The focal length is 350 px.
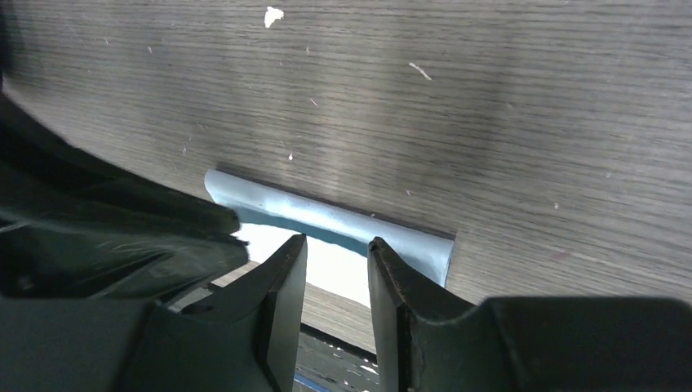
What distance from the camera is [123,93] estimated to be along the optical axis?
8.31 inches

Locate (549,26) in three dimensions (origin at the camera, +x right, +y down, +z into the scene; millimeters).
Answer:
(62, -52, 104)

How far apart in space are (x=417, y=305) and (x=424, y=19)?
0.09m

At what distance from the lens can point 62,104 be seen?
249mm

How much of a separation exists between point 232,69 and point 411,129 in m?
0.09

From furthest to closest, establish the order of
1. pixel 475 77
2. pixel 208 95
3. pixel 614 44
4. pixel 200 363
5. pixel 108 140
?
1. pixel 108 140
2. pixel 208 95
3. pixel 475 77
4. pixel 614 44
5. pixel 200 363

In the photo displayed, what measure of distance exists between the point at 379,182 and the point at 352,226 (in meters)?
0.03

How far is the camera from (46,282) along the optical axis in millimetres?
125

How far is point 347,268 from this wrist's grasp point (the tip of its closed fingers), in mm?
50

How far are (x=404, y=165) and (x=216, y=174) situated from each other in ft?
0.37

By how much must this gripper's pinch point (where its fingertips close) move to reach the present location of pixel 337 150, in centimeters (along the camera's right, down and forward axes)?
(0.1, -4.1, 1.1)

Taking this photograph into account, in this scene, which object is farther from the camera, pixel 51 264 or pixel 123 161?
pixel 123 161

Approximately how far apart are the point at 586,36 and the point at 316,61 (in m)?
0.09

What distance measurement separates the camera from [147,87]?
0.651 ft

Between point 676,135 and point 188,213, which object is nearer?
point 676,135

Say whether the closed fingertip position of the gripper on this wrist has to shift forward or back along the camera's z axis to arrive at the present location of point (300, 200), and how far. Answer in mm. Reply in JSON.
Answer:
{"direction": "forward", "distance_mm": 33}

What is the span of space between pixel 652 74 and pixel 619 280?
0.07 m

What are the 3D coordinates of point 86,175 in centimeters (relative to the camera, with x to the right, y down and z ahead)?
(-10.3, -1.0, 14.0)

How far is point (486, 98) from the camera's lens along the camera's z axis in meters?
0.12

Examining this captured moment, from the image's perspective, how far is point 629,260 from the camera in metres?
0.13

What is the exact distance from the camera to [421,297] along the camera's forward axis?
0.08m

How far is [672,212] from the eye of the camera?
0.11m

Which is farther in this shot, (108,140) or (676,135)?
(108,140)

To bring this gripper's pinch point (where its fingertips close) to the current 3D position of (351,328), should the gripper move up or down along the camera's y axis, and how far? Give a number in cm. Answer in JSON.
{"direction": "down", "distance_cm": 6.3}

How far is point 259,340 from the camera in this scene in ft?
0.21

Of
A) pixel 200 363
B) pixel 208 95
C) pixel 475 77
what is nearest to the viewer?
pixel 200 363

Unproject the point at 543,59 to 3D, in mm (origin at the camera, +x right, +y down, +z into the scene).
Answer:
(63, -44, 109)
